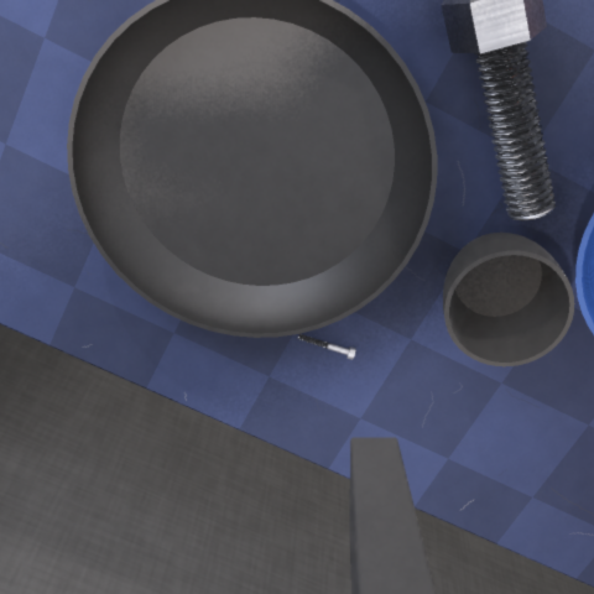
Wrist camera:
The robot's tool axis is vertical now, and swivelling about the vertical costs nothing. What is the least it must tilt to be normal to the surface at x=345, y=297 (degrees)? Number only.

58

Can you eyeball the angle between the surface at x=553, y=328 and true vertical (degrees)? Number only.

3

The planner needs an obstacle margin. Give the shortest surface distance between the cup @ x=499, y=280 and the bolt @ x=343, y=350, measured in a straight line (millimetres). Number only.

49

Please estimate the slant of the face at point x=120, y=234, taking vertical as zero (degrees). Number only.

41

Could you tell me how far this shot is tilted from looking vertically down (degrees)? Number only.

26

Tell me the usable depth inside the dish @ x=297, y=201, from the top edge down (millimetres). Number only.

18

